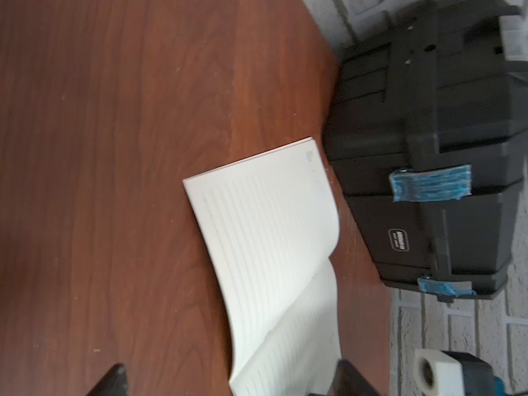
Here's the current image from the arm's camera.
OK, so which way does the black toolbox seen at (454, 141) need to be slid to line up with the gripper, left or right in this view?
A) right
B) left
B
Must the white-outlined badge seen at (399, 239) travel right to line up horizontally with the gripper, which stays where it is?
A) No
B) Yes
A
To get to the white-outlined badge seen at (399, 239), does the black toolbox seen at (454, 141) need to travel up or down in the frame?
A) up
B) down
B
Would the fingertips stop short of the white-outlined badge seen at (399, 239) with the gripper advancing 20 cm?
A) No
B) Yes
B
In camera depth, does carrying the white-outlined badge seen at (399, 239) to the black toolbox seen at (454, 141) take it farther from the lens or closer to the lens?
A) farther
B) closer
B
